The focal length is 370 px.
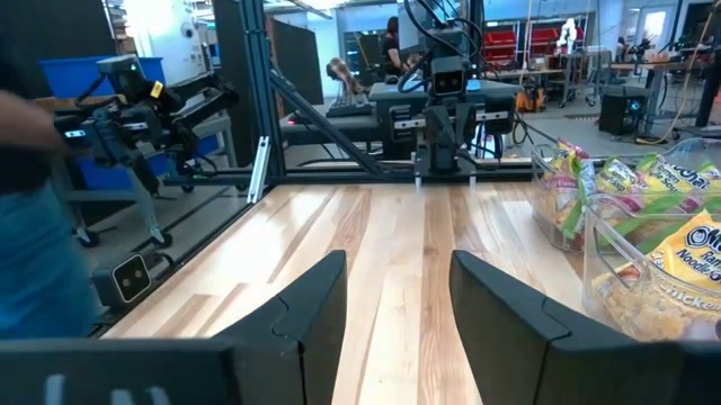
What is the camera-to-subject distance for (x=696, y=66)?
3.387 meters

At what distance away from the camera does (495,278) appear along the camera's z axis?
8.4 cm

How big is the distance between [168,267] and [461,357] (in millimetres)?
359

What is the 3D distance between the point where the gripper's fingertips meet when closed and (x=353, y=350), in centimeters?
23.1

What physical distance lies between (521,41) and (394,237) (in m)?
4.472

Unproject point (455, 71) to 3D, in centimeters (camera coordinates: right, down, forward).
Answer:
(13.4, -19.5, 53.1)

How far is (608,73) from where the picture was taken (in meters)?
3.907

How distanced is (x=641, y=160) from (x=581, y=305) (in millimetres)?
265

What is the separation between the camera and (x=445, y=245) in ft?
1.535

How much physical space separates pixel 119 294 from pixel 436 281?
34.2 centimetres

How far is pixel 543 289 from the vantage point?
376 mm

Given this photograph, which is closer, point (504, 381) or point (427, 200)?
point (504, 381)

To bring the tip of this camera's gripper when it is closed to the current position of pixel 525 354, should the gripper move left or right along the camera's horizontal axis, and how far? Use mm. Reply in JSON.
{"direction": "right", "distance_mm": 18}

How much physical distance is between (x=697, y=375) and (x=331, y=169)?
0.759m

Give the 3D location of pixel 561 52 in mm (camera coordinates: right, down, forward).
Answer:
(2265, -1748, 4136)

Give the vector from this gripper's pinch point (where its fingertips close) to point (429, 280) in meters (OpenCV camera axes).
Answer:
(0.062, 0.066, 0.293)

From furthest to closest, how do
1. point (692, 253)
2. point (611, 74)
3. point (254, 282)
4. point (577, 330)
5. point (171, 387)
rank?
point (611, 74), point (254, 282), point (692, 253), point (577, 330), point (171, 387)

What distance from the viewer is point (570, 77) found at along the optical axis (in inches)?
165.85

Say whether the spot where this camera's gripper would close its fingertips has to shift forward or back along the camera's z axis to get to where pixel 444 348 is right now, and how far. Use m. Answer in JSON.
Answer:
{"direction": "forward", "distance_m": 0.202}

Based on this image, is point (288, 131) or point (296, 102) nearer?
point (296, 102)

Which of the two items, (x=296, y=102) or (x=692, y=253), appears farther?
(x=296, y=102)

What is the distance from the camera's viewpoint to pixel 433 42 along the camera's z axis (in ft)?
1.854

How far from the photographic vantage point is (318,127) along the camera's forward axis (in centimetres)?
76.6

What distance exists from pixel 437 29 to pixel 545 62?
14.279ft

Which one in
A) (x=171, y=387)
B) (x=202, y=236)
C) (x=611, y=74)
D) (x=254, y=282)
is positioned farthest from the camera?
(x=611, y=74)

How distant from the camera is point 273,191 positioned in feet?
2.261

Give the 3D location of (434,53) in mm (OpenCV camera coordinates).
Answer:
(109, -235, 564)
